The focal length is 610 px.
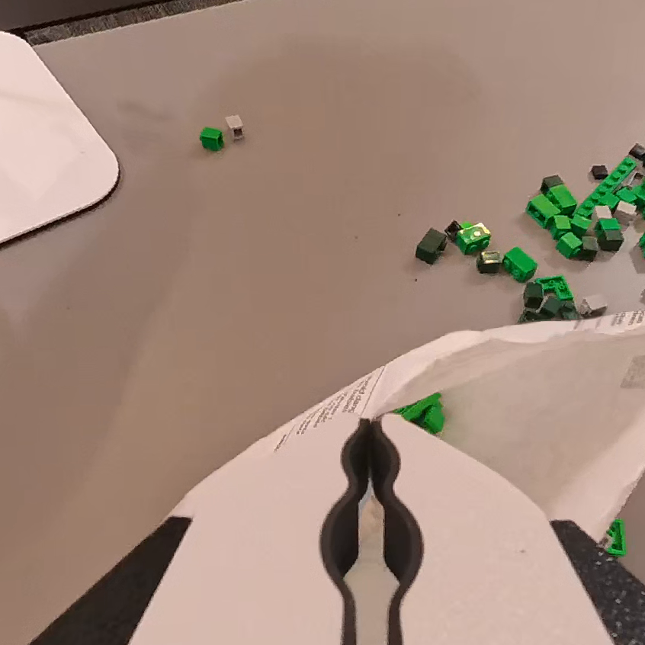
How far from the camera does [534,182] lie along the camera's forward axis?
0.380 metres

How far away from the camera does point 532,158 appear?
1.288 feet

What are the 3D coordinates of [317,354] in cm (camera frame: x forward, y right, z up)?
(30.5, -0.1, -2.0)

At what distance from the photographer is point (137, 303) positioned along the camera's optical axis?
0.324 meters

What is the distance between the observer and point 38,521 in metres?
0.253

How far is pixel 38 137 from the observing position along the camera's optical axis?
39.1 centimetres

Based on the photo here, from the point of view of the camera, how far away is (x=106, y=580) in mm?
81

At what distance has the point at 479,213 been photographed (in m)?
0.365

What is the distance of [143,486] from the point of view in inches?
10.32

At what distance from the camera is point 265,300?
0.325 metres
